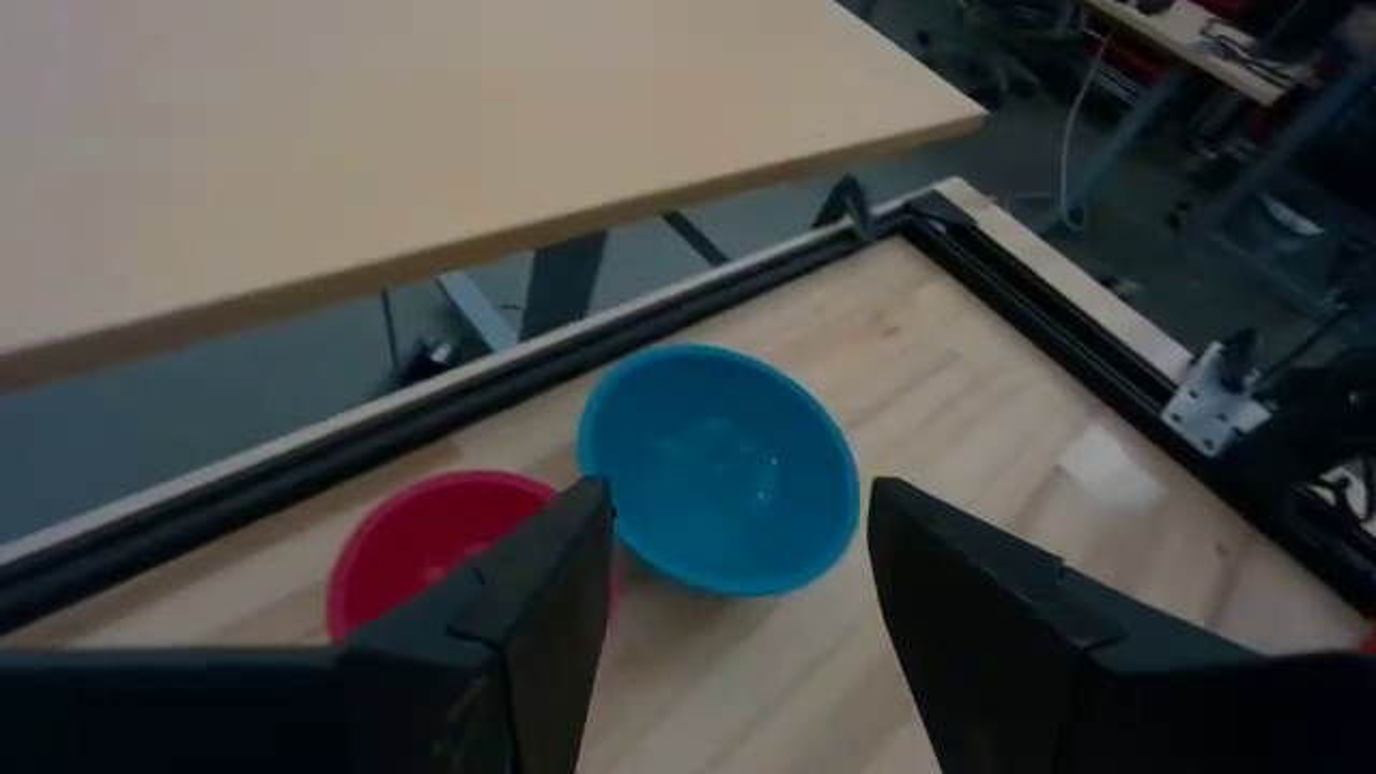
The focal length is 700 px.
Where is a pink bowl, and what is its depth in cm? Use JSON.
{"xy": [441, 547], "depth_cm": 33.5}
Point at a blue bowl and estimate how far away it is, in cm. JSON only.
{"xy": [721, 471], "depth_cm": 42.7}
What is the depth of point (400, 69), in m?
0.57
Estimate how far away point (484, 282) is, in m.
1.60
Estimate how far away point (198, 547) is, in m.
0.33
